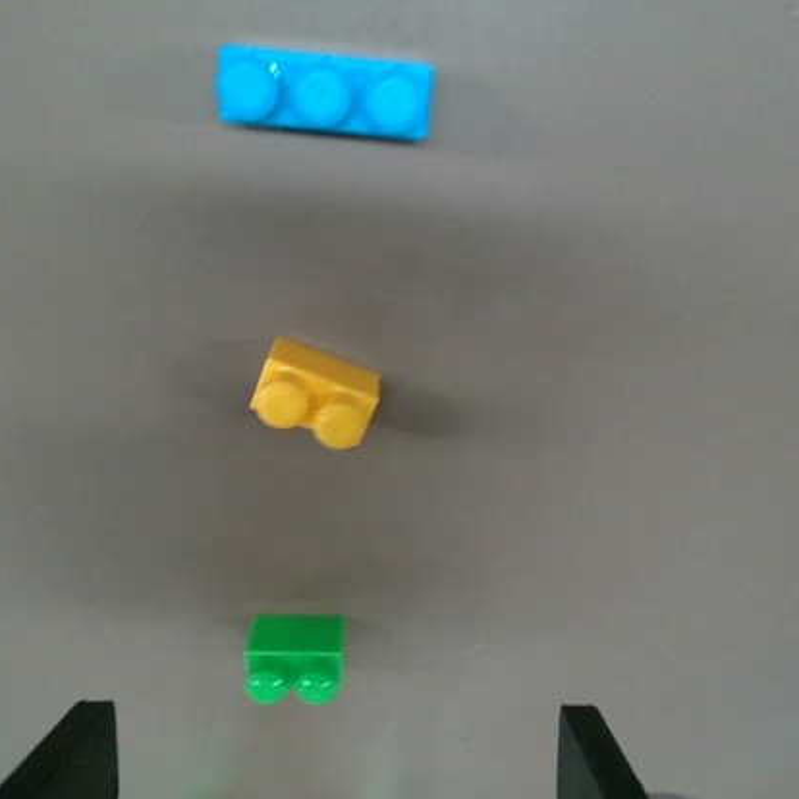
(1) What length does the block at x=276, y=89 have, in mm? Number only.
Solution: 94
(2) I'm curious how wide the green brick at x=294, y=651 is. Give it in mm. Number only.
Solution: 63
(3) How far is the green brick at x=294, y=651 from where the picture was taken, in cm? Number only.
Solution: 48.2
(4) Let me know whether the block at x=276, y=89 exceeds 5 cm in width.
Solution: No
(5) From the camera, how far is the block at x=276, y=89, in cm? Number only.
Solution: 31.9
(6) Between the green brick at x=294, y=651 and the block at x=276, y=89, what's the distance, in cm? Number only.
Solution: 33.1
